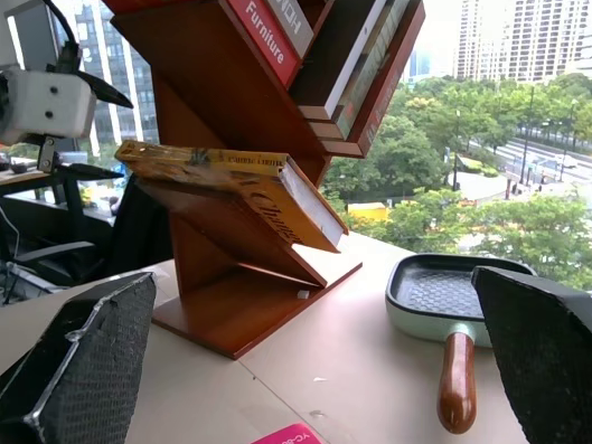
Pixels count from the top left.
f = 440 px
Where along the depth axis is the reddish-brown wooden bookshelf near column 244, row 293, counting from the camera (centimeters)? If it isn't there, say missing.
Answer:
around 57.8cm
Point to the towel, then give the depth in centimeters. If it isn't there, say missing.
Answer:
missing
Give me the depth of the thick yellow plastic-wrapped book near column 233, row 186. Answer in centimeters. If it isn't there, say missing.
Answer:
around 39.9cm
